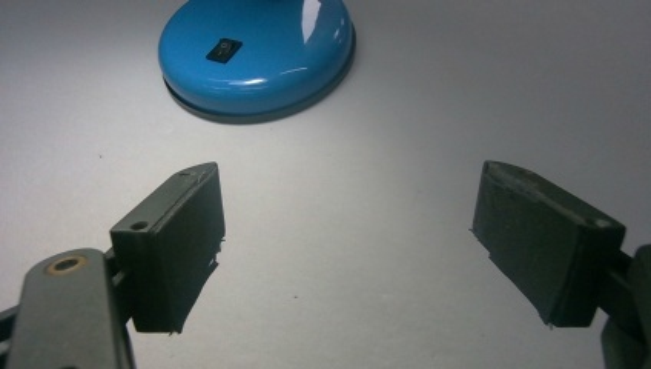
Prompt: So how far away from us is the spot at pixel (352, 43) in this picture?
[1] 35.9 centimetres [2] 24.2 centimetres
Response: 2

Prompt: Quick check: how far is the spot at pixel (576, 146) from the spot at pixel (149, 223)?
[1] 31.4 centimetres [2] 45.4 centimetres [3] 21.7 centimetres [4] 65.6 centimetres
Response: 3

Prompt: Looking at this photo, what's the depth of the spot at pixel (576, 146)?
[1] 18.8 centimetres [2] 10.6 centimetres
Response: 1

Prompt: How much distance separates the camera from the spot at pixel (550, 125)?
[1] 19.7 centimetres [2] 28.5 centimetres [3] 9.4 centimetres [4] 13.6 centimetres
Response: 1

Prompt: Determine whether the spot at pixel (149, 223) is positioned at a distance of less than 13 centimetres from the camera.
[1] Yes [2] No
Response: 1

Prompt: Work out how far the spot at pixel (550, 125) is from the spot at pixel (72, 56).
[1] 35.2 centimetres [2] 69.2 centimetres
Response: 1

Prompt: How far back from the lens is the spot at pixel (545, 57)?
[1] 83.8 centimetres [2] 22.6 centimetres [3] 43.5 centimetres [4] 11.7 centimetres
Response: 2

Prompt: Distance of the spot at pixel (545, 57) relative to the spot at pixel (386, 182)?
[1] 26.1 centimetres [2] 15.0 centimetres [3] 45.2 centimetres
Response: 2

